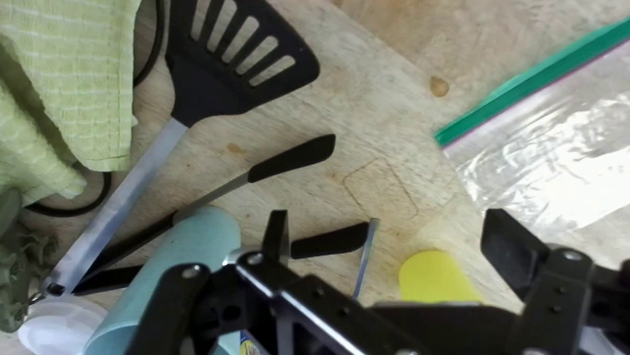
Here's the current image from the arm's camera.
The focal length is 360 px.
Checking: how far is the spot at (286, 15) from my camera right now?
A) 2.9 in
B) 5.0 in
C) 15.7 in
D) 8.9 in
=> D
If you measured straight from the spot at (235, 295) to the spot at (135, 299) with a ruler, what would you get?
A) 4.8 in
B) 10.2 in
C) 21.7 in
D) 46.3 in
=> A
I want the depth gap: how far behind the spot at (235, 295) is the spot at (135, 299)?
A) 3.5 in
B) 2.1 in
C) 1.3 in
D) 0.8 in
=> A
What's the depth of the spot at (368, 67) in this frame?
A) 19.0 in
B) 9.7 in
=> B
Which object, the spot at (590, 279) or the spot at (475, 285), has more distance to the camera?
A) the spot at (590, 279)
B) the spot at (475, 285)
=> B
